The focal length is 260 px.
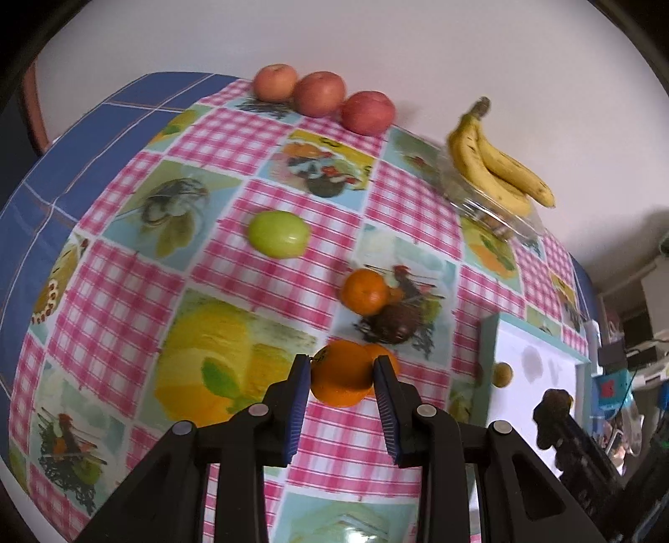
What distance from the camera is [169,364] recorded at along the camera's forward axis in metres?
0.154

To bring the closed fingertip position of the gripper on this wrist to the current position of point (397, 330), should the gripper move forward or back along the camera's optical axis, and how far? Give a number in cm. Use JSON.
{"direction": "forward", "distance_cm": 6.1}

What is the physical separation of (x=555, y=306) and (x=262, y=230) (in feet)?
1.416

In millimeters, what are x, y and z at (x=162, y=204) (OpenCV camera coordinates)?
(-171, -87, 196)

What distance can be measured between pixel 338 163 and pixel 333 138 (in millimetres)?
63

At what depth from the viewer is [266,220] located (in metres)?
0.183

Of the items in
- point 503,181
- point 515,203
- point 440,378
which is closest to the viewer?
point 440,378

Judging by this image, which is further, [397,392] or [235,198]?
[235,198]

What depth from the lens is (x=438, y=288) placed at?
24.9 centimetres

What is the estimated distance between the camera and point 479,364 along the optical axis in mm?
222

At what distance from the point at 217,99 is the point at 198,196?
0.216 metres

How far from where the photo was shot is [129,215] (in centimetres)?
18.0

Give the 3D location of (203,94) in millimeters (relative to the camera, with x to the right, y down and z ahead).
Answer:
(-220, -325, 278)

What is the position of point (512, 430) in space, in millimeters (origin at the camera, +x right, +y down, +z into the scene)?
(57, 44, 61)

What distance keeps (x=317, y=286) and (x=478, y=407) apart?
185mm

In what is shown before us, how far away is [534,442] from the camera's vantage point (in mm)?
210

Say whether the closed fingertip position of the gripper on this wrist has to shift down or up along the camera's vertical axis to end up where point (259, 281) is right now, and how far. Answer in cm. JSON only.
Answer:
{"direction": "up", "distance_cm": 4.5}

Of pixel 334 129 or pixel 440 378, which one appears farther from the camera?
pixel 334 129

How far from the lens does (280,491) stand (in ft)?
0.465

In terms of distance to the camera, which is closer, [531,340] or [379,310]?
[379,310]

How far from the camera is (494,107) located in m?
0.274

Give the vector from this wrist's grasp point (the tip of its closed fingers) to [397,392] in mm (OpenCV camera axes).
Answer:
(22, 2, -40)

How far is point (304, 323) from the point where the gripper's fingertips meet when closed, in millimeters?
73

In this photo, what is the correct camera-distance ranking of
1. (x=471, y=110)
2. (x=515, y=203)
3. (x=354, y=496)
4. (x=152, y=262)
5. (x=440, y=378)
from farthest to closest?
(x=515, y=203) > (x=471, y=110) > (x=440, y=378) > (x=152, y=262) > (x=354, y=496)

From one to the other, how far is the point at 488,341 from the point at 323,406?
169mm

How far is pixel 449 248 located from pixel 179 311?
274 mm

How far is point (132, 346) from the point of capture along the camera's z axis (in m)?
0.147
